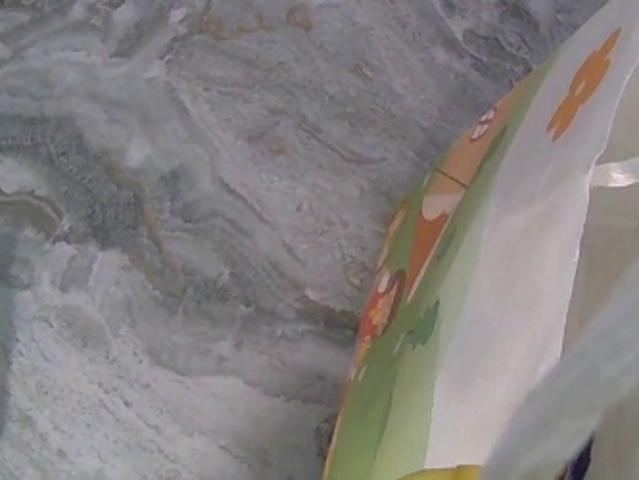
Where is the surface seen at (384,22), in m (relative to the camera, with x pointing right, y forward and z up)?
(0.036, 0.408, 0.119)

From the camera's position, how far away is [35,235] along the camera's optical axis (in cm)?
36.4

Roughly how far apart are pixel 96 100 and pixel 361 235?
143 mm

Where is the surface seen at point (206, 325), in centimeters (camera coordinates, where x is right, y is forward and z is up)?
(-5.1, 36.4, -4.0)

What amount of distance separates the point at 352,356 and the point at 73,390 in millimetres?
124

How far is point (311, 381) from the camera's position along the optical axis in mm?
364

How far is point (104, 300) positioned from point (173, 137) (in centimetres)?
8.4

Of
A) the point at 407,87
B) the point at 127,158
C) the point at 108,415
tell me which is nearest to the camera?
the point at 108,415

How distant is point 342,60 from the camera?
1.314 ft

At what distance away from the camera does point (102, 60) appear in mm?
385

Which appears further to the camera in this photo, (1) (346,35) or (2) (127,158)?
(1) (346,35)

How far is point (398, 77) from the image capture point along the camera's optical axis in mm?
402

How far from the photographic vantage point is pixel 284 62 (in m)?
0.396

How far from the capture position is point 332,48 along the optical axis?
401 mm

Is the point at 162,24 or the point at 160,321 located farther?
the point at 162,24

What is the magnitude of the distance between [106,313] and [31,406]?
0.049 m

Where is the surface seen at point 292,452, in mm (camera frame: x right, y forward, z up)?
(-12, 356, -98)

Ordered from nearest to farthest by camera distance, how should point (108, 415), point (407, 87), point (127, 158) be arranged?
point (108, 415) < point (127, 158) < point (407, 87)

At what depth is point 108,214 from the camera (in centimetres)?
37.0

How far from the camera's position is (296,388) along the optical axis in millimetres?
362

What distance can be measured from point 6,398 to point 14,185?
0.095 m

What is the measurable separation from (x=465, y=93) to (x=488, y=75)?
18 millimetres
